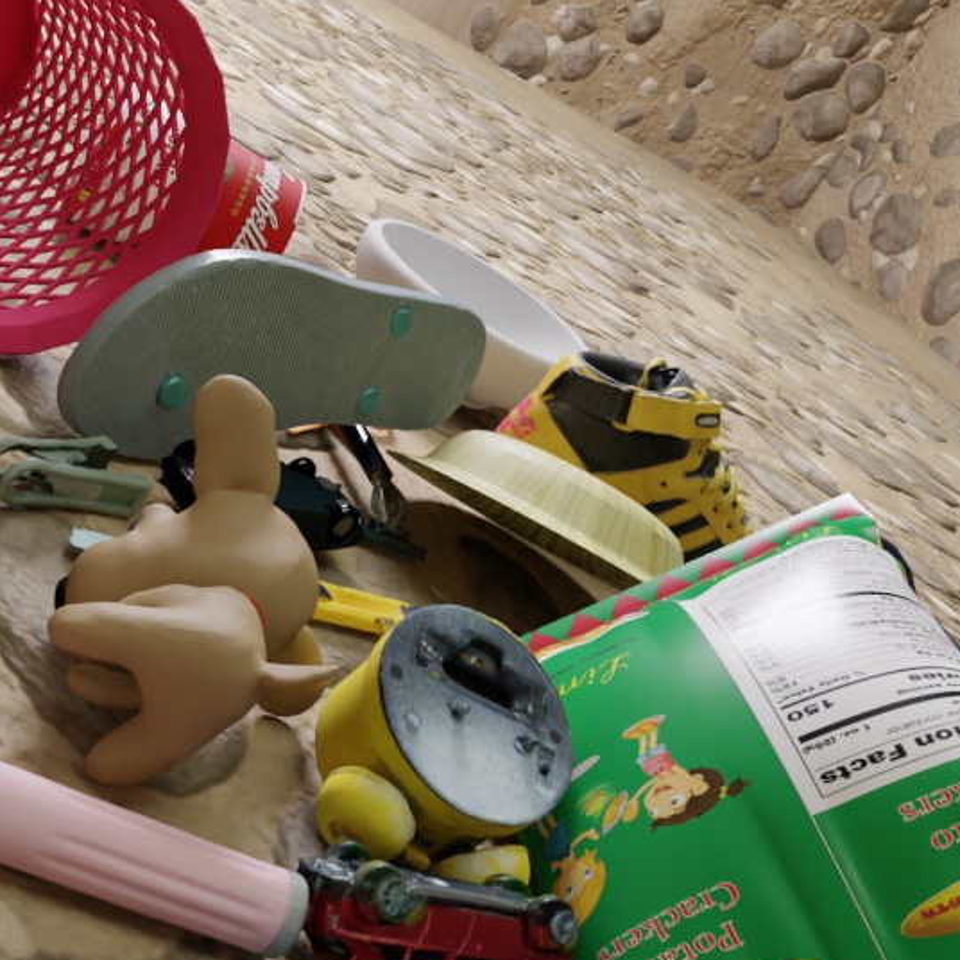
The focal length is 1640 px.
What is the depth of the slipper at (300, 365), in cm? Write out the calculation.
Opposite edges: (60, 373), (484, 327)
True size across the view ≈ 20.3 cm
Size in the image = sqrt((484 - 60)^2 + (373 - 327)^2) = 426 px
Depth = focal length * true size / size in the image = 1640 * 20.3 / 426 = 78.2 cm
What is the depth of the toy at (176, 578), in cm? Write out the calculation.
Opposite edges: (206, 381), (292, 716)
True size across the view ≈ 11.4 cm
Size in the image = sqrt((292 - 206)^2 + (716 - 381)^2) = 346 px
Depth = focal length * true size / size in the image = 1640 * 11.4 / 346 = 54.0 cm
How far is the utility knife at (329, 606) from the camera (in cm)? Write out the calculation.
Opposite edges: (67, 538), (396, 622)
True size across the view ≈ 14.0 cm
Size in the image = sqrt((396 - 67)^2 + (622 - 538)^2) = 340 px
Depth = focal length * true size / size in the image = 1640 * 14.0 / 340 = 67.5 cm
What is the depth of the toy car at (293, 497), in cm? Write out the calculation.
Opposite edges: (161, 461), (364, 523)
True size across the view ≈ 9.3 cm
Size in the image = sqrt((364 - 161)^2 + (523 - 461)^2) = 212 px
Depth = focal length * true size / size in the image = 1640 * 9.3 / 212 = 71.9 cm
